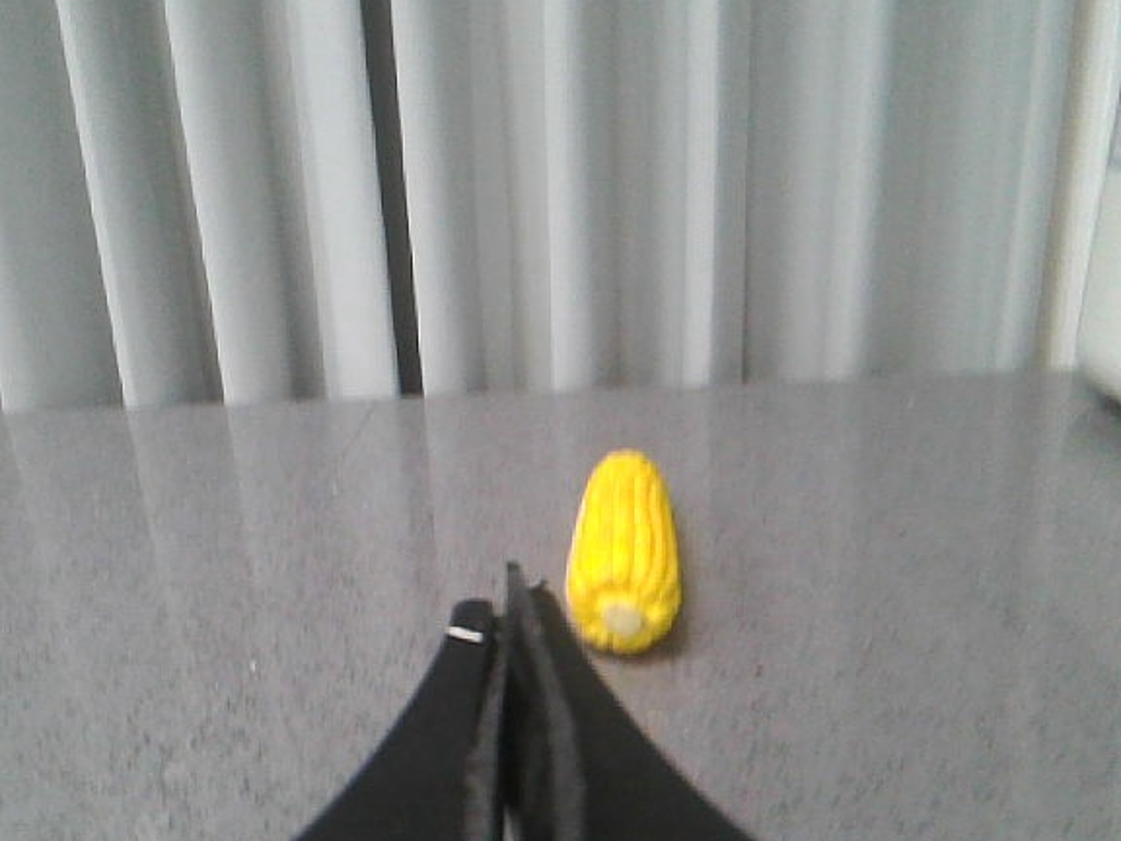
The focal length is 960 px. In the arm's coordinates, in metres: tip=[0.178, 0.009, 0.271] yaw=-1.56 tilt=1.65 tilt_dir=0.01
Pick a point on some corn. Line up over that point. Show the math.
Corn: pixel (621, 561)
Going straight down, the gripper lands: below the picture
Offset right in the picture ≈ 0.037 m
Offset up in the picture ≈ 0.278 m
Picture right, in the arm's axes = (cos(yaw), sin(yaw)) = (cos(-1.56), sin(-1.56)) = (0.011, -1.000)
Picture up, in the arm's axes = (-sin(yaw), cos(yaw)) = (1.000, 0.011)
Move = offset right × picture right + offset up × picture up = 0.037 × (0.011, -1.000) + 0.278 × (1.000, 0.011) = (0.278, -0.034) m
Target = tip + move = (0.178, 0.009) + (0.278, -0.034) = (0.456, -0.025) m
Length of the move = √(0.278² + (-0.034)²) = 0.280 m
Lined up to begin with (within 0.02 m)? 0.280 ≥ 0.02, so no
